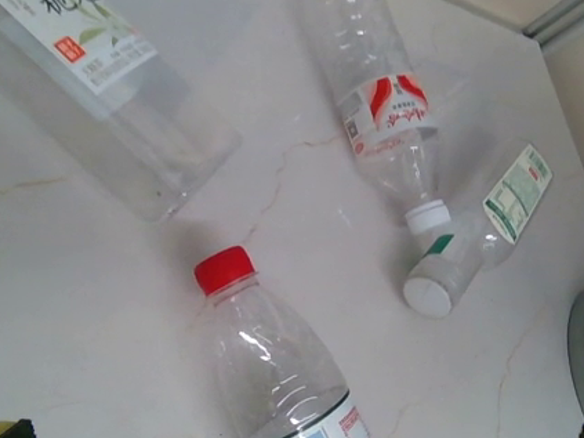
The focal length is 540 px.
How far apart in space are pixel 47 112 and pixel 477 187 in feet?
1.059

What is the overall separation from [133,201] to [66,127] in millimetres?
54

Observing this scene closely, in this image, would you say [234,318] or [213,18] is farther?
[213,18]

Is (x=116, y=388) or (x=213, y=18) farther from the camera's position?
(x=213, y=18)

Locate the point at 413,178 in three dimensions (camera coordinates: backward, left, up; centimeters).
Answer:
(-41.6, -9.3, 3.0)

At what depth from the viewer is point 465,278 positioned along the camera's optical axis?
0.401 meters

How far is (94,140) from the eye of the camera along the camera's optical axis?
297 millimetres

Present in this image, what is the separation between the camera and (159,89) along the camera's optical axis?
30.6cm

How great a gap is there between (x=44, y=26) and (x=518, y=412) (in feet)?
1.445

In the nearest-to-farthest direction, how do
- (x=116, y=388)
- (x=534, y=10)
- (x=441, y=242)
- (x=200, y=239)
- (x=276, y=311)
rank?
(x=116, y=388) → (x=276, y=311) → (x=200, y=239) → (x=441, y=242) → (x=534, y=10)

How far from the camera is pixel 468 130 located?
1.857 ft

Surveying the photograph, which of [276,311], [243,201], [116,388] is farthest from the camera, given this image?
[243,201]

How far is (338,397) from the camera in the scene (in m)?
0.283

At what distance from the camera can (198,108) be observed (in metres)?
0.322

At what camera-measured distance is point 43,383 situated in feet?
0.850

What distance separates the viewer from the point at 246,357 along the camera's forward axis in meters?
0.292

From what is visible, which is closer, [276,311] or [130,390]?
[130,390]

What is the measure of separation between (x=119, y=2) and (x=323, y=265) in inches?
9.01

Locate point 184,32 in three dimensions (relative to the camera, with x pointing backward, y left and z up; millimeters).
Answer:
(-397, 77, 134)

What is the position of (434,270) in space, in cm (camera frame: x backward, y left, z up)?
(-39.1, -10.3, -3.7)

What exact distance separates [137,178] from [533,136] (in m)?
0.514

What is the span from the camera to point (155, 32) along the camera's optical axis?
0.382 metres

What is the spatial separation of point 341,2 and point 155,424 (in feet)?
1.116
